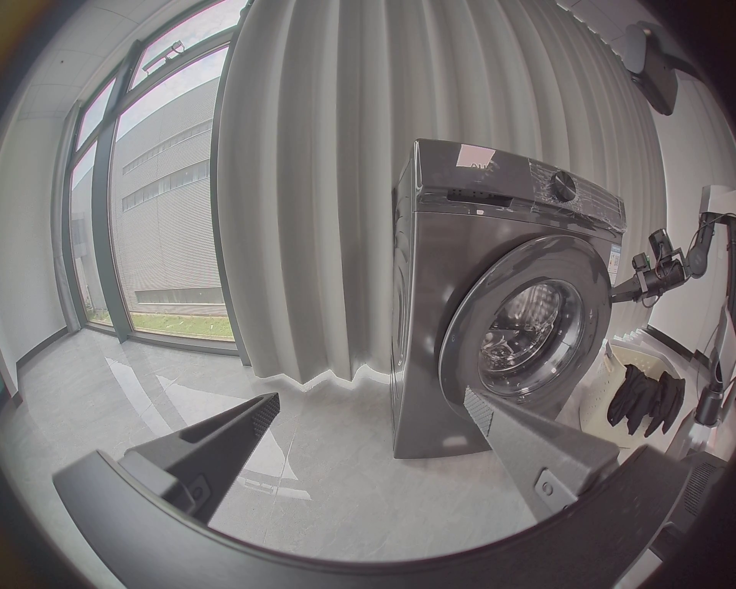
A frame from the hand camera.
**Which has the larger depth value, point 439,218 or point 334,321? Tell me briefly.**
Between point 439,218 and point 334,321, the object deeper in the scene is point 334,321.

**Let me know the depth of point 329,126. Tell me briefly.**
Point 329,126 lies at roughly 54.8 cm from the camera.

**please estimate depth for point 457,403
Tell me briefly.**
Relative to the camera, point 457,403 sits at a depth of 38.1 cm.

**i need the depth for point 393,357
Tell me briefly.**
Point 393,357 lies at roughly 66.6 cm from the camera.

